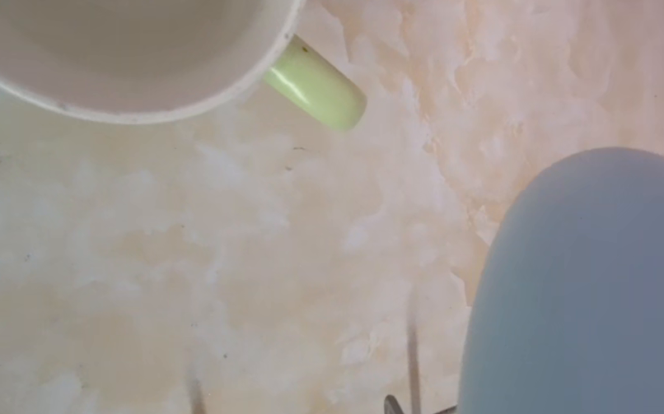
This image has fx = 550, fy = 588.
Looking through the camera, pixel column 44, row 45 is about 16 centimetres away.
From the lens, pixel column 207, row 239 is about 27 centimetres away.
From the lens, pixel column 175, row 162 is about 25 centimetres away.
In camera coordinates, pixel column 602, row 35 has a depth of 28 centimetres.
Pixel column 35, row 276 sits 25 centimetres from the camera.
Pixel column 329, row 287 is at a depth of 29 centimetres.
